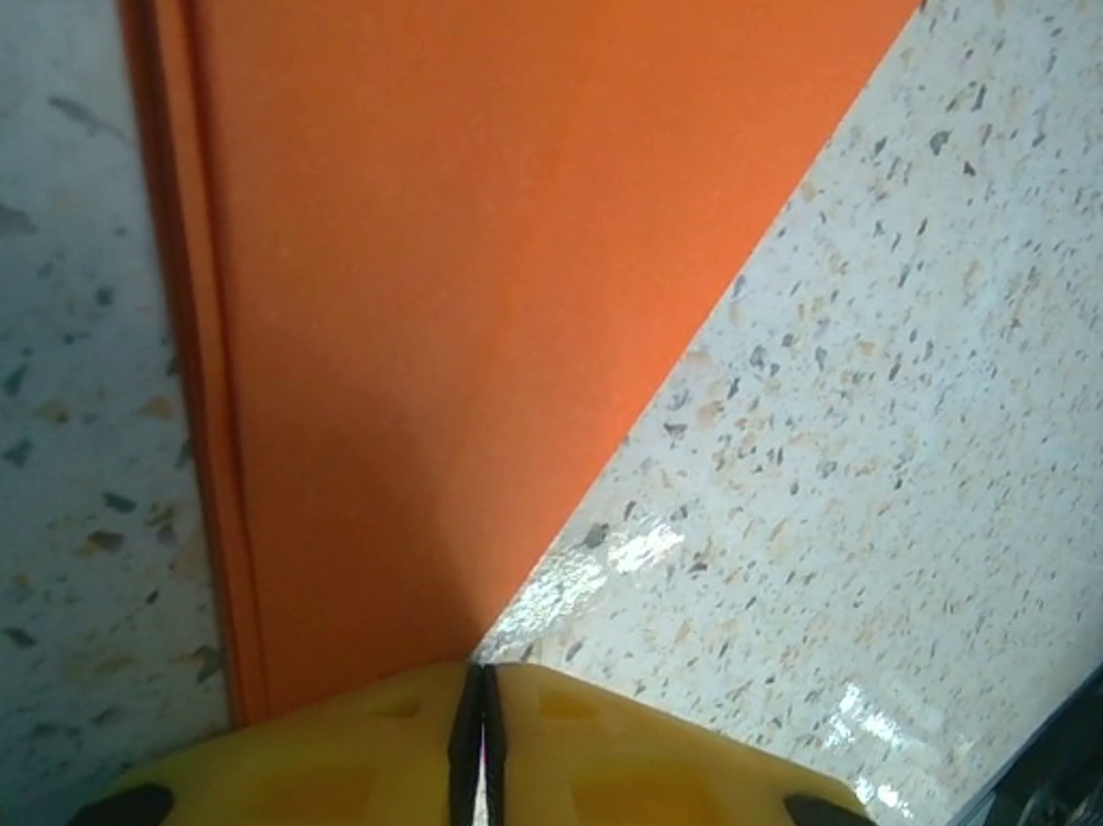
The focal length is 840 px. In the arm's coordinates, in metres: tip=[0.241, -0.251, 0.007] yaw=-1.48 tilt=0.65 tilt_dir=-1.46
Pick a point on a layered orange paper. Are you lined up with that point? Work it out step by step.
Layered orange paper: pixel (476, 133)
Going straight down, the gripper lands at: (470, 695)
Offset right in the picture ≈ 0.001 m
Offset up in the picture ≈ 0.061 m
Picture right, in the arm's axes = (cos(yaw), sin(yaw)) = (cos(-1.48), sin(-1.48)) = (0.091, -0.996)
Picture up, in the arm's axes = (-sin(yaw), cos(yaw)) = (0.996, 0.091)
Move = offset right × picture right + offset up × picture up = 0.001 × (0.091, -0.996) + 0.061 × (0.996, 0.091) = (0.061, 0.005) m
Target = tip + move = (0.241, -0.251) + (0.061, 0.005) = (0.302, -0.246) m
Distance to move = √(0.061² + 0.005²) = 0.061 m
Lined up (within 0.02 m)? 0.061 ≥ 0.02, so no
